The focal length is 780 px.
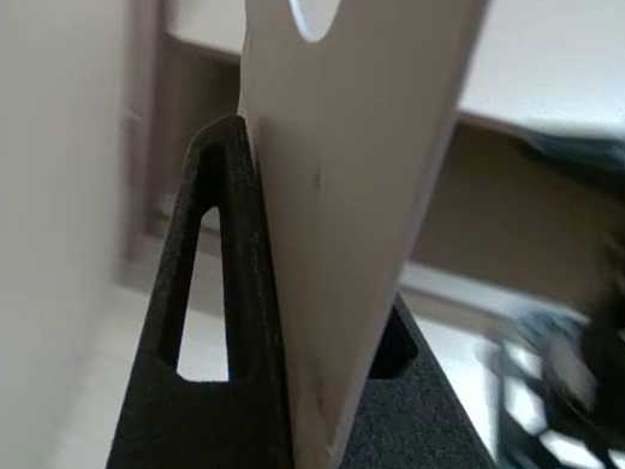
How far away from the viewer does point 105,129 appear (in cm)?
96.8

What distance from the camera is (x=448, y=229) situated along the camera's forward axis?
138.8cm

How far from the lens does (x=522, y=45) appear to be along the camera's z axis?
119.2cm

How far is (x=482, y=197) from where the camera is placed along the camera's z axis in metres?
1.460

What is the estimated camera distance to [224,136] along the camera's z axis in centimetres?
13.0

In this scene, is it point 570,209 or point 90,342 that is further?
point 570,209

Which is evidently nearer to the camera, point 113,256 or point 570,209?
point 113,256

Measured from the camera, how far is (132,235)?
4.006 feet

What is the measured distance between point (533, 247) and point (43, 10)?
3.281 ft

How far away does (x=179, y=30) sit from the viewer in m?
1.055

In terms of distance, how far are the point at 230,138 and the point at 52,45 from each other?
0.660 meters

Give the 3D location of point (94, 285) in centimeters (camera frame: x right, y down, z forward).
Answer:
(-31.4, 7.4, 109.1)

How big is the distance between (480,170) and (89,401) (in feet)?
2.690

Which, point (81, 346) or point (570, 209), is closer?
point (81, 346)

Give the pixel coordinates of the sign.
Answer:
(374, 94)

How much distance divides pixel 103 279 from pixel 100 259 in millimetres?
49

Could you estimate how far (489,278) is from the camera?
1.339 meters

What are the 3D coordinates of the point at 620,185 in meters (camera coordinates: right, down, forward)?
(0.173, -0.029, 0.474)
